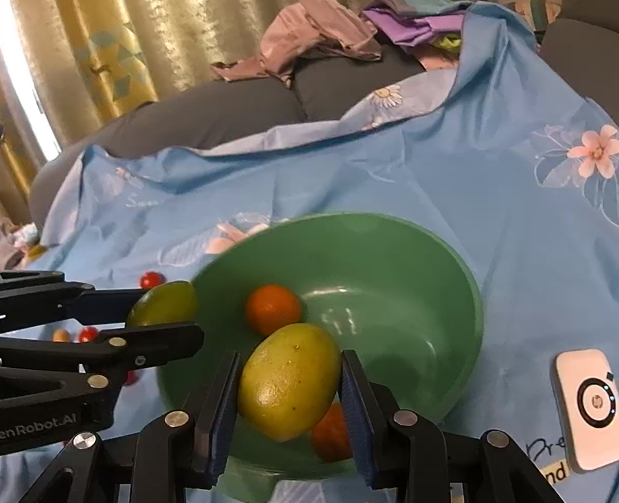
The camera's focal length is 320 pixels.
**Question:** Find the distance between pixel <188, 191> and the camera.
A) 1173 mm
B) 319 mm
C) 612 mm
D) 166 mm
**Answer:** C

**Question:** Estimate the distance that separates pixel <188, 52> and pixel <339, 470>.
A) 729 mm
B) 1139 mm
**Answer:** B

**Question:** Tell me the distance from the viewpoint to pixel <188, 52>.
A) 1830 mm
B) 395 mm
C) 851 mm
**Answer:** C

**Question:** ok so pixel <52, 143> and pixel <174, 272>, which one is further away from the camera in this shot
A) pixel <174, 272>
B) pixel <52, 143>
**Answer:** B

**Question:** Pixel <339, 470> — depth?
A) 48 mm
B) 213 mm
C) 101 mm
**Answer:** C

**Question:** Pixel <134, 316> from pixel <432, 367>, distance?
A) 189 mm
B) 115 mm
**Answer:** A

